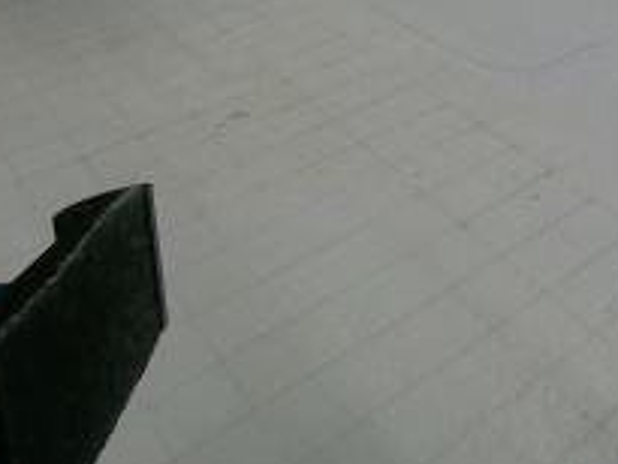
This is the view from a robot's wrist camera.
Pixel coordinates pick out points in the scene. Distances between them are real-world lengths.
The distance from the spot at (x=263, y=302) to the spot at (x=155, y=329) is 10.4 centimetres.
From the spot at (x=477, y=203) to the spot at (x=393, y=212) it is 3.1 centimetres.
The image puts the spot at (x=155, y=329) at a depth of 10.5 centimetres.
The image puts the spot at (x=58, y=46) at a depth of 33.1 centimetres.
